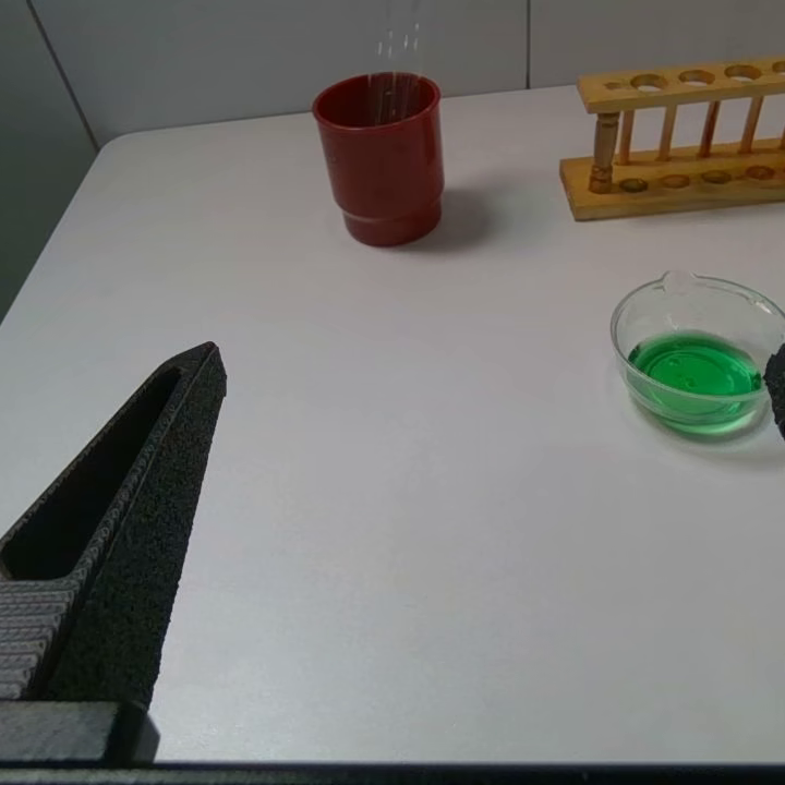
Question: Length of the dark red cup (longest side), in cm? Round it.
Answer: around 11cm

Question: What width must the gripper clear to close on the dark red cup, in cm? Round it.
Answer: around 7cm

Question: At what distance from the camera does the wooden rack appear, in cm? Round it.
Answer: around 50cm

